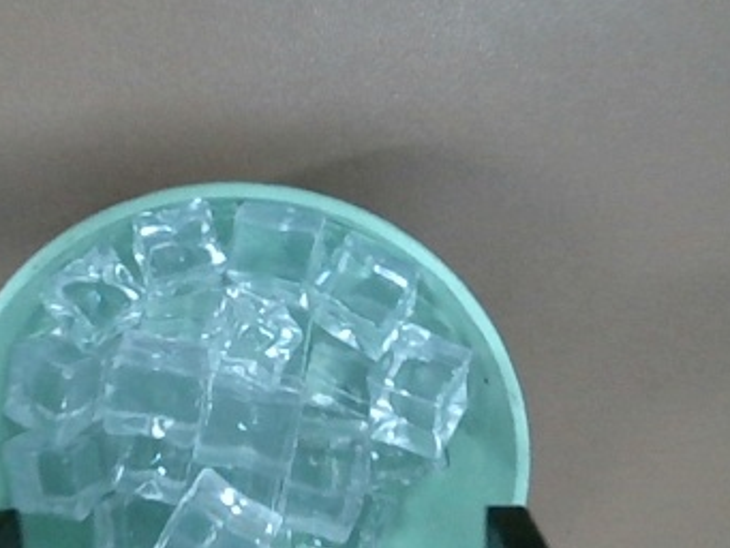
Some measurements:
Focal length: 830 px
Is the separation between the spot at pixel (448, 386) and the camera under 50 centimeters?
yes
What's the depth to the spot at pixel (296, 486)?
21.4 centimeters
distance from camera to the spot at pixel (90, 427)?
20.6 centimeters
